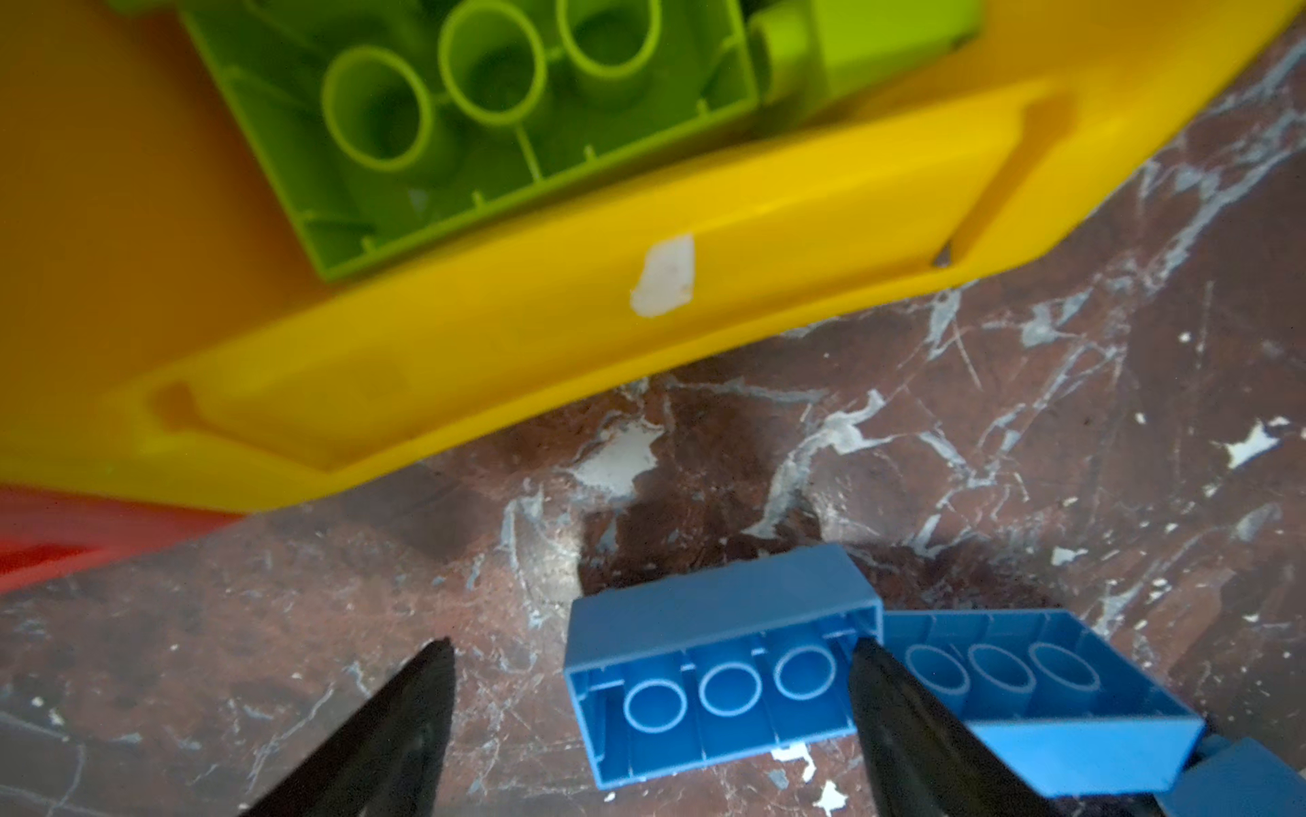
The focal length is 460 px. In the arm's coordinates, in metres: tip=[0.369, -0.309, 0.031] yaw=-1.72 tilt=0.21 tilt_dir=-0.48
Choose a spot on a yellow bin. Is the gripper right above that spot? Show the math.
Yellow bin: pixel (496, 319)
Going straight down, the gripper lands at: (646, 672)
Error right in the picture ≈ -0.018 m
Error up in the picture ≈ 0.069 m
Picture right, in the arm's axes = (cos(yaw), sin(yaw)) = (cos(-1.72), sin(-1.72)) = (-0.149, -0.989)
Picture up, in the arm's axes = (-sin(yaw), cos(yaw)) = (0.989, -0.149)
Move = error right * picture right + error up * picture up = -0.018 * (-0.149, -0.989) + 0.069 * (0.989, -0.149) = (0.071, 0.008) m
New position = tip + move = (0.369, -0.309) + (0.071, 0.008) = (0.440, -0.301) m
Distance to move = sqrt(0.071^2 + 0.008^2) = 0.071 m
Lined up (within 0.02 m)? 0.071 >= 0.02, so no
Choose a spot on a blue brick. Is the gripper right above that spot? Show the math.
Blue brick: pixel (715, 640)
Going straight down, the gripper lands at: (646, 672)
Error right in the picture ≈ 0.014 m
Error up in the picture ≈ 0.009 m
Picture right, in the arm's axes = (cos(yaw), sin(yaw)) = (cos(-1.72), sin(-1.72)) = (-0.149, -0.989)
Picture up, in the arm's axes = (-sin(yaw), cos(yaw)) = (0.989, -0.149)
Move = error right * picture right + error up * picture up = 0.014 * (-0.149, -0.989) + 0.009 * (0.989, -0.149) = (0.007, -0.015) m
New position = tip + move = (0.369, -0.309) + (0.007, -0.015) = (0.376, -0.324) m
Distance to move = sqrt(0.007^2 + (-0.015)^2) = 0.017 m
Lined up (within 0.02 m)? 0.017 < 0.02, so yes
